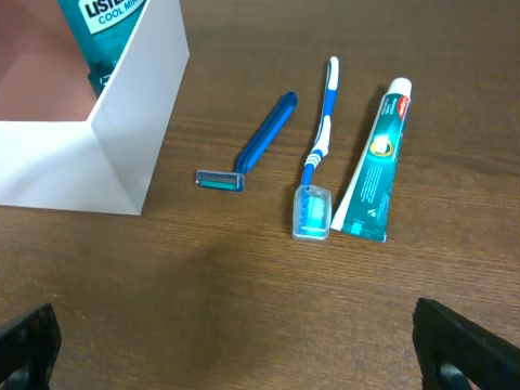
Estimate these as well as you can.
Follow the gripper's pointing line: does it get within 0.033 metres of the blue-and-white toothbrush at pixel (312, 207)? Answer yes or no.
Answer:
No
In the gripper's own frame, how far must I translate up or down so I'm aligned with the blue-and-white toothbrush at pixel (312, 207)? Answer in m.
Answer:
Down by 0.034 metres
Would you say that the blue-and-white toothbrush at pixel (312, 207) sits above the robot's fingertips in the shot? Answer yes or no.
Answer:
Yes
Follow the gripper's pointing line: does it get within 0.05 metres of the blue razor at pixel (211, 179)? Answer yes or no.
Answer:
Yes
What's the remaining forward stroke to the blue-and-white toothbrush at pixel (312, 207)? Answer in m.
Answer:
About 0.137 metres
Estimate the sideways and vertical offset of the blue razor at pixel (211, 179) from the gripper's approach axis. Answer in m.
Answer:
Left by 0.012 metres / down by 0.028 metres
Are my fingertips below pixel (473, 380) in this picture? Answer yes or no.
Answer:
No
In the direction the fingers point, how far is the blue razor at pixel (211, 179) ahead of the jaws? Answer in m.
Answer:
About 0.171 metres
